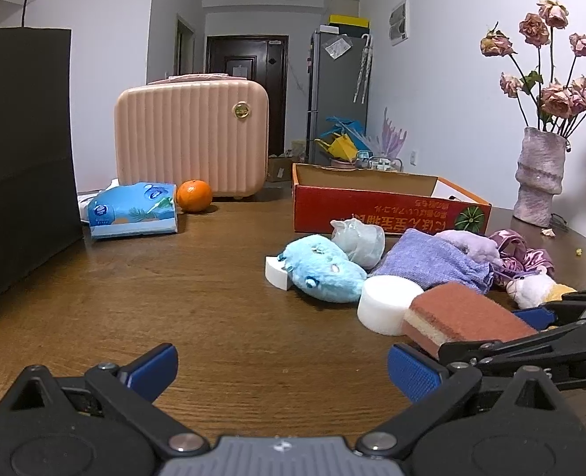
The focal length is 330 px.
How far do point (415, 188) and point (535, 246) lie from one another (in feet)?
0.951

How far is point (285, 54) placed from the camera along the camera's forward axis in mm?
4293

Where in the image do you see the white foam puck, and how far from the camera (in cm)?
(387, 303), 26.2 cm

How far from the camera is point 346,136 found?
273.3cm

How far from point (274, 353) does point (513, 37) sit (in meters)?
1.385

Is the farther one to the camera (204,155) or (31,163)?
(204,155)

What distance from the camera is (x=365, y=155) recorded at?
8.020 feet

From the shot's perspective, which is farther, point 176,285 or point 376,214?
point 376,214

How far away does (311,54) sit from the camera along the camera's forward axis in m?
2.933

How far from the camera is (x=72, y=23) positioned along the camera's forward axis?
6.617ft

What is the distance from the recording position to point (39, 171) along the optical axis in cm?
32.5

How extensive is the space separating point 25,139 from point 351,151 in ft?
8.555

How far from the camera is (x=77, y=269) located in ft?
1.130

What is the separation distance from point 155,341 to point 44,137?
12.32 inches

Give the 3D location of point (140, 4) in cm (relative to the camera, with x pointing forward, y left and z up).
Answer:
(206.9, 126.0, 203.1)

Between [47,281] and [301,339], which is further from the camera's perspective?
[47,281]

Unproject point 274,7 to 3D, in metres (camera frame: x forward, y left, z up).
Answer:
(3.865, 0.229, 3.299)

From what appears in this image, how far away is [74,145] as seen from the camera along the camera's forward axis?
8.060 ft
